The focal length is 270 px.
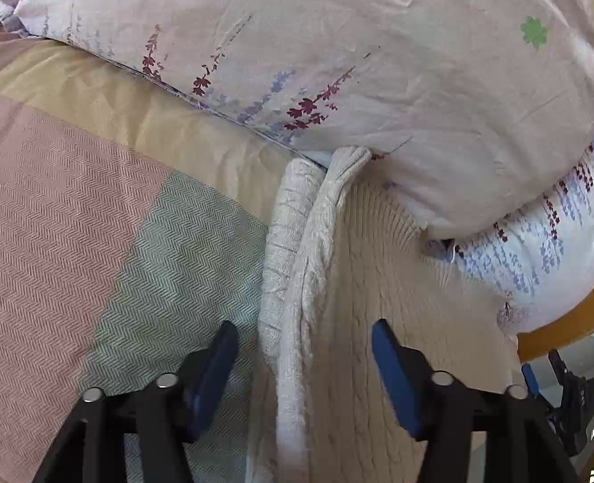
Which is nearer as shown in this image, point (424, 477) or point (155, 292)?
point (424, 477)

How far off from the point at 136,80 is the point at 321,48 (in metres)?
0.12

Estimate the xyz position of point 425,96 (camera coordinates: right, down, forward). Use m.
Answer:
(0.073, -0.085, 0.131)

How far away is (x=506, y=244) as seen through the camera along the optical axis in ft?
0.97

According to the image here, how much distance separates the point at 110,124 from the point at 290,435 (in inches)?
6.67

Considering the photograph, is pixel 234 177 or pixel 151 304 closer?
pixel 151 304

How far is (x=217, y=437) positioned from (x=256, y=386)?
3.0 centimetres

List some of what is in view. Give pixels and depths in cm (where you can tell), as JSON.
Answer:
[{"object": "cream cable-knit sweater", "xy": [351, 323]}, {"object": "patchwork bedspread", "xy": [84, 234], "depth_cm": 8.6}]

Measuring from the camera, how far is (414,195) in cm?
20.7

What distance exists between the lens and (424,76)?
4.72 inches

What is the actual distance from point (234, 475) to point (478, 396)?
0.10 metres

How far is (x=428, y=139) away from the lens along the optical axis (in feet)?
0.51

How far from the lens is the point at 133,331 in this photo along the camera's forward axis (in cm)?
8.9

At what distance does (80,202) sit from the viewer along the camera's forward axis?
0.09 metres

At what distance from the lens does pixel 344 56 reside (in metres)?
0.12

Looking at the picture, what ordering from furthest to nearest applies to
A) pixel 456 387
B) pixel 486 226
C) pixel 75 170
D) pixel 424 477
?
pixel 486 226 → pixel 75 170 → pixel 456 387 → pixel 424 477

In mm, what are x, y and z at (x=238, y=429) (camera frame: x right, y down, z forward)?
(-25, 79, 95)

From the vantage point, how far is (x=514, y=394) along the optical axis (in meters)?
0.06
